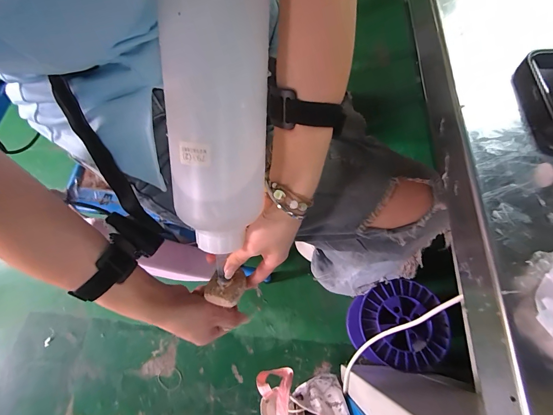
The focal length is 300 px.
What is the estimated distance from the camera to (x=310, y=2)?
0.764 ft

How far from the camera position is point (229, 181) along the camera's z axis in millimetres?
283

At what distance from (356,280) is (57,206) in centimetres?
58.9

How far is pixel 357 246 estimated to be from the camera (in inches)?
16.93

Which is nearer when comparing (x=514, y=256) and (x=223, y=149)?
(x=514, y=256)

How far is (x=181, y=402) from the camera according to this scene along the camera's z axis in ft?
2.550

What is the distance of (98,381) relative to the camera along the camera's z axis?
2.636 feet

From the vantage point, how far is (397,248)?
423 millimetres

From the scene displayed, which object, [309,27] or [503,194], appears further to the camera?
[309,27]

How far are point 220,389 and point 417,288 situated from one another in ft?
1.872

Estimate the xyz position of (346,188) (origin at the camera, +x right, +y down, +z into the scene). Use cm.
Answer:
(8.3, -2.3, 35.4)

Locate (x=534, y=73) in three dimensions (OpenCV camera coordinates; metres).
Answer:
(0.178, -0.093, 0.205)

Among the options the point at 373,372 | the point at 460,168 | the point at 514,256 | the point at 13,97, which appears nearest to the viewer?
the point at 514,256

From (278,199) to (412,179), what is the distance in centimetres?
17.7

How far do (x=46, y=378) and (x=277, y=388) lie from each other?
0.655m

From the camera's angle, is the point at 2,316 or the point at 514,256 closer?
the point at 514,256

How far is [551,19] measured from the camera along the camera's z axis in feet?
0.818

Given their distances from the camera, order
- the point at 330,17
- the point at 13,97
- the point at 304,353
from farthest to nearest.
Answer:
the point at 304,353
the point at 13,97
the point at 330,17

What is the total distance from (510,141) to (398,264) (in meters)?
0.402

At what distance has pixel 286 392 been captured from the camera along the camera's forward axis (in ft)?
2.042

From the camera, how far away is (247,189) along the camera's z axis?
291mm

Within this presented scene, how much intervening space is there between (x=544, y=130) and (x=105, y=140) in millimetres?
379

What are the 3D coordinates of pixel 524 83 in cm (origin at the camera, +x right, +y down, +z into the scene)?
(17.7, -8.9, 21.2)
